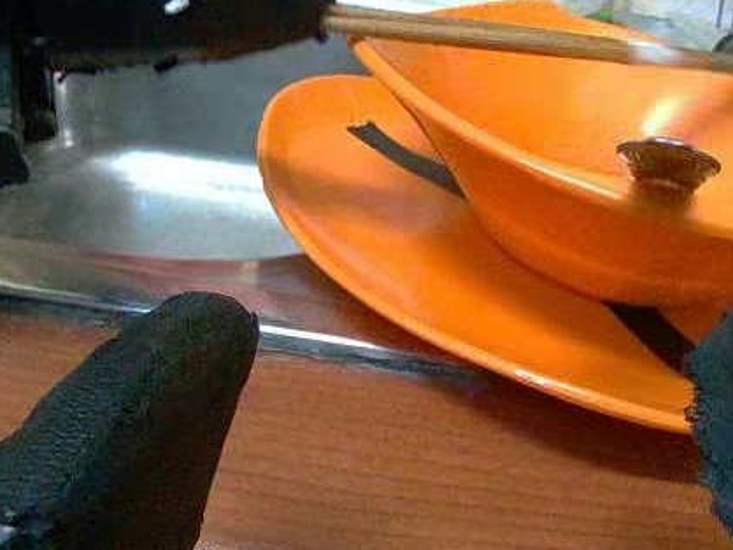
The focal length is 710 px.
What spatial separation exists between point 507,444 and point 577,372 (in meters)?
0.025

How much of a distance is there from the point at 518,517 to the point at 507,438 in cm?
2.4

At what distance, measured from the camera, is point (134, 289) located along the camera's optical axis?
203 mm

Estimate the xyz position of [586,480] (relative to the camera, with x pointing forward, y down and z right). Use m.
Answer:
(0.163, 0.048, 0.052)

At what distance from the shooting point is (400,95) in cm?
17.5

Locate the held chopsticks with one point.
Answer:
(537, 42)

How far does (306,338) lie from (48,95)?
86 mm

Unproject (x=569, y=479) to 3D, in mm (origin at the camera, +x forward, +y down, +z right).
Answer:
(163, 48, 47)

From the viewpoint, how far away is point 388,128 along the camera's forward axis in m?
0.300

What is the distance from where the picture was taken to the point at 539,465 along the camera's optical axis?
0.545ft

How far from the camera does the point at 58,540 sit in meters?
0.059

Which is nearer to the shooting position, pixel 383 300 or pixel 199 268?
pixel 383 300

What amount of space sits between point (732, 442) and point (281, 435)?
10.6cm

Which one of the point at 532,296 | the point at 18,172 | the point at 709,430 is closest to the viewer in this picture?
the point at 709,430

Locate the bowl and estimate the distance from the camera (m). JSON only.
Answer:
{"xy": [661, 218], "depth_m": 0.145}

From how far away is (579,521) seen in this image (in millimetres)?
153

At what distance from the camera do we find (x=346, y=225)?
0.728 ft

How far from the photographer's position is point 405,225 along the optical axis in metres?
0.238

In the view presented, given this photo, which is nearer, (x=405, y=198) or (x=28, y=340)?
(x=28, y=340)
